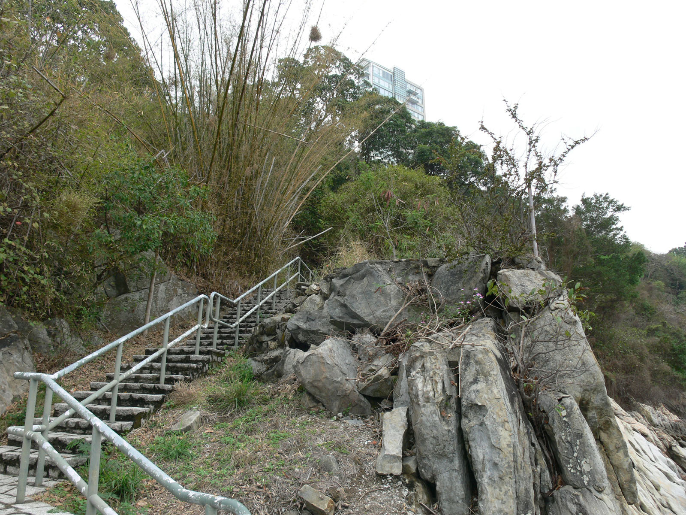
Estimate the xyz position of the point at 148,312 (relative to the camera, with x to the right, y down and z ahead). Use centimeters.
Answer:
(-302, 85, 620)

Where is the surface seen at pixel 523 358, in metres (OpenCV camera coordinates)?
(1.76, 0.99, 3.88)

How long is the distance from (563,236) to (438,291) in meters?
10.9

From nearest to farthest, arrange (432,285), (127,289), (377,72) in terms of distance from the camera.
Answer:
1. (432,285)
2. (127,289)
3. (377,72)

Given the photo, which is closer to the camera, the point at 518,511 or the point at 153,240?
the point at 518,511

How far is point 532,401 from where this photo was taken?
3.61m

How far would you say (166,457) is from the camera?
3232mm

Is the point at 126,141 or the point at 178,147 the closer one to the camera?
the point at 126,141

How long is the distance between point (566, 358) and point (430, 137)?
48.9 feet

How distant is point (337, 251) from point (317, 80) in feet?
13.6

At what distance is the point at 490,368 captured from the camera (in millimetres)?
3354

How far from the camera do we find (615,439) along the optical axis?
12.1 feet

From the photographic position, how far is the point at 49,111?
450 centimetres

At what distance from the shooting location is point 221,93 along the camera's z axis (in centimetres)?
682

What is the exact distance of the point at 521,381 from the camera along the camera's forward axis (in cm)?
365

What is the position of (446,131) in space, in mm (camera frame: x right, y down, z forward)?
(4571, -5559, 17672)

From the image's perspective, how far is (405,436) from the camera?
135 inches

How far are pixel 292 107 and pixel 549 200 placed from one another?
315 inches

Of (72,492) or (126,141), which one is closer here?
(72,492)

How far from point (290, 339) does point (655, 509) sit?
437 centimetres

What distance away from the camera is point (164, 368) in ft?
14.6

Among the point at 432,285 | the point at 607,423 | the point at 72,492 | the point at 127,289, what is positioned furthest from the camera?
the point at 127,289

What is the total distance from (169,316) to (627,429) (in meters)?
7.16
